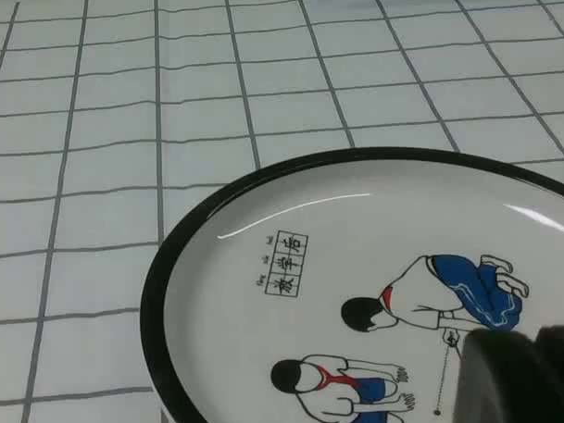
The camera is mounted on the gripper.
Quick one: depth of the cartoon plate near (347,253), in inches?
13.2 in
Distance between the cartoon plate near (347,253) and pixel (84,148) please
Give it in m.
0.154 m
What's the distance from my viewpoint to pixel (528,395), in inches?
4.0 in
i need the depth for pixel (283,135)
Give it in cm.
41.7 cm
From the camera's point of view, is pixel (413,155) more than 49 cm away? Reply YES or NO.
NO
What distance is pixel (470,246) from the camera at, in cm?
33.8 cm
